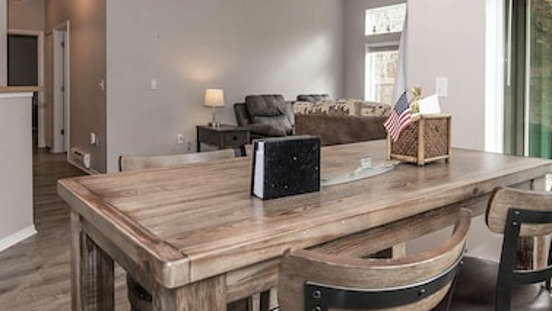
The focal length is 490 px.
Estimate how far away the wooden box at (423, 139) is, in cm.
173.2
